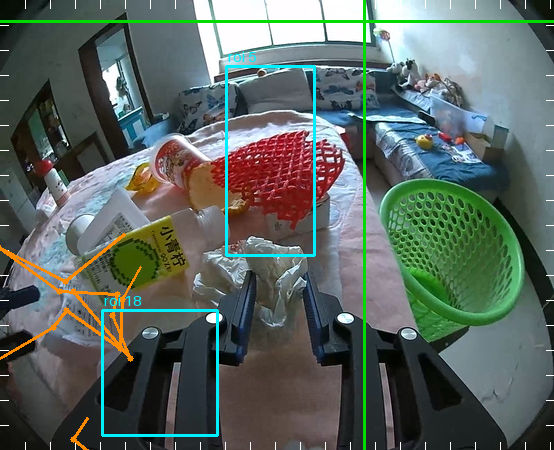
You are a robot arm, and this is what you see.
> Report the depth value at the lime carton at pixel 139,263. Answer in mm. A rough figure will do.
158
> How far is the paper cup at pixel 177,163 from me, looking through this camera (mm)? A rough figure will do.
278
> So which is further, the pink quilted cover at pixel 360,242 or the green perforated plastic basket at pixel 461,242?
green perforated plastic basket
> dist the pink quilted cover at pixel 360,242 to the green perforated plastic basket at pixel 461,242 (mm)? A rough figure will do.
308
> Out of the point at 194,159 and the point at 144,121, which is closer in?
point at 194,159
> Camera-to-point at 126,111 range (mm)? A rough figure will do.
2895
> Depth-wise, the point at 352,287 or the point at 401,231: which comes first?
point at 352,287
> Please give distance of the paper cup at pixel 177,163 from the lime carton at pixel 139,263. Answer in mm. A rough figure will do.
174
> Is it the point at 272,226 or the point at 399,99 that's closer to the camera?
point at 272,226
